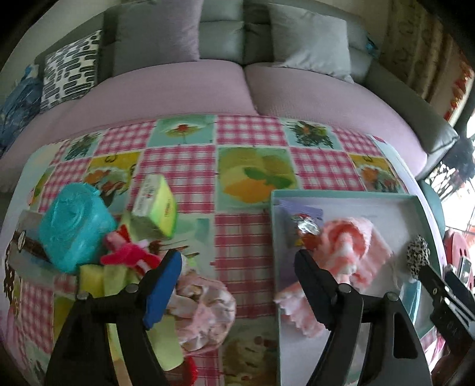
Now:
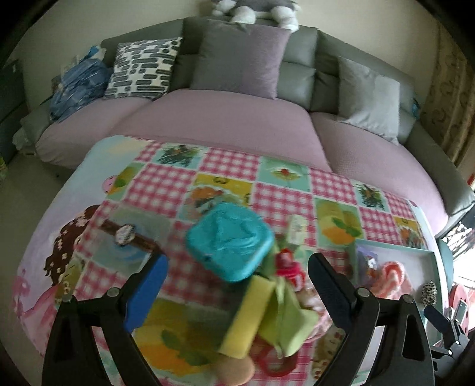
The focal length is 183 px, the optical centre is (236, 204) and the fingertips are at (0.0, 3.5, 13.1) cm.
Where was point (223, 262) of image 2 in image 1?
[52, 252]
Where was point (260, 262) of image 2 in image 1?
[87, 247]
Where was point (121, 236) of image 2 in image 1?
[19, 243]
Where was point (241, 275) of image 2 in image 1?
[65, 266]
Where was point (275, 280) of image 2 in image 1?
[105, 270]
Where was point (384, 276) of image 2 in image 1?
[327, 246]
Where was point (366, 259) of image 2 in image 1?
[295, 221]
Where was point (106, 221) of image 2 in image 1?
[15, 232]
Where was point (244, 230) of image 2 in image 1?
[69, 212]
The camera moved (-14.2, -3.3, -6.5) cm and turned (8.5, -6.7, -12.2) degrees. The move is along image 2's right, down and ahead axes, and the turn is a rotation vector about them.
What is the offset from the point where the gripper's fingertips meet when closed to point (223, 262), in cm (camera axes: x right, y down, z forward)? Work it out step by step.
Match in image 1: (52, 252)
Lens distortion: too large to triangulate
Estimated depth ≈ 17.1 cm
Right of the camera ≈ -1.3 cm
Down from the camera ≈ 5.6 cm
From the fingertips = (right, down, depth) - fingertips = (-1.3, 5.6, 17.1) - (0.0, 3.5, 13.1) = (-1.3, 2.1, 4.0) cm
Is that point where the fingertips would close? no
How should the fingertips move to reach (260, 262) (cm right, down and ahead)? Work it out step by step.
Match in image 1: (87, 247)
Lens distortion: too large to triangulate
Estimated depth ≈ 19.8 cm
Right of the camera ≈ 2.7 cm
Down from the camera ≈ 6.5 cm
From the fingertips = (right, down, depth) - fingertips = (2.7, 6.5, 19.8) - (0.0, 3.5, 13.1) = (2.7, 3.0, 6.7) cm
Is that point where the fingertips would close? no
